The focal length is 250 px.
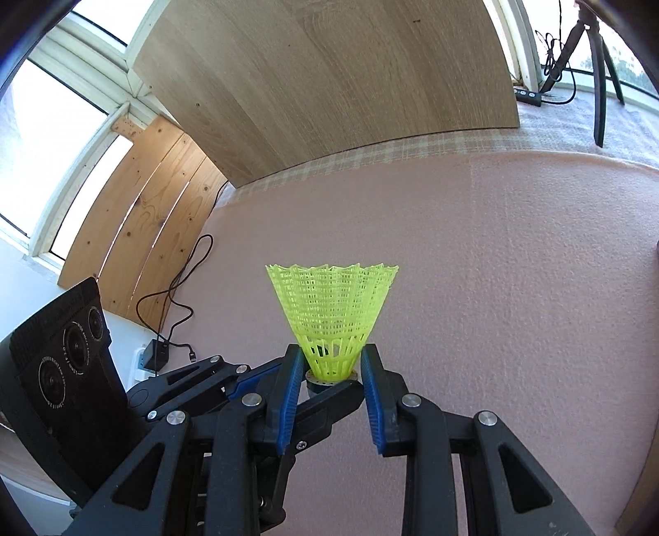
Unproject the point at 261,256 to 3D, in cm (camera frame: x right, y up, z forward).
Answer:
(-9.9, 4.2, 35.3)

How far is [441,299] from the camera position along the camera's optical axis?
193 millimetres

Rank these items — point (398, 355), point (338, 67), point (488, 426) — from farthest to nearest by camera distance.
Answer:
point (338, 67) → point (398, 355) → point (488, 426)

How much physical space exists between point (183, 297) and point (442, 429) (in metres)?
0.514

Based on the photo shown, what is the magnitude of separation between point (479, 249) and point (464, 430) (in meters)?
0.168

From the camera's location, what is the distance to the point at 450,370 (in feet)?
0.550

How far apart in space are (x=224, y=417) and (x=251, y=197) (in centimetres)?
46.1

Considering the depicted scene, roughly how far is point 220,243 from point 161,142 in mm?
322

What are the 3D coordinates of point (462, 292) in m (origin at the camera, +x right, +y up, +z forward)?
(0.106, -0.005, 0.185)

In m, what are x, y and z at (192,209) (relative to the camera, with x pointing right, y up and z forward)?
(-0.329, 0.184, 0.523)

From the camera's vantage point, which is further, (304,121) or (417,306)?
(304,121)

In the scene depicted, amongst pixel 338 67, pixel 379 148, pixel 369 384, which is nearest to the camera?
pixel 369 384

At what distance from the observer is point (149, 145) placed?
16.13 inches

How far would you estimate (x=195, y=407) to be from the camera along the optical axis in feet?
0.359

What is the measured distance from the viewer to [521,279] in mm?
159

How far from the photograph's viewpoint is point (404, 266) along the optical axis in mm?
224

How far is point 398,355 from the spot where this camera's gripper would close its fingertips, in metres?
0.088

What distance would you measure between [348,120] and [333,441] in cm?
38.3

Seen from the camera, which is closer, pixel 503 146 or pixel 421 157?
pixel 503 146

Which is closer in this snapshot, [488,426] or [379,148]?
[488,426]

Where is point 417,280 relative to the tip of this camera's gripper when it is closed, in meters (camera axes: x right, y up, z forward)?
(0.074, 0.041, 0.083)

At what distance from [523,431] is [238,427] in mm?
180

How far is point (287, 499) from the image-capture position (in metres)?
0.186

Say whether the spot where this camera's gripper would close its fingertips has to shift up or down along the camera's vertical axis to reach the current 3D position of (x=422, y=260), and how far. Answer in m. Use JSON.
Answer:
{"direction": "up", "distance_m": 0.059}

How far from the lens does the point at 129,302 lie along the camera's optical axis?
41.3 cm

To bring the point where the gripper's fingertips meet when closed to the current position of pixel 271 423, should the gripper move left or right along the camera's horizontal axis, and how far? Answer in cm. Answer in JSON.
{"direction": "left", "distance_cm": 2.0}

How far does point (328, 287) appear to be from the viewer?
10.1cm
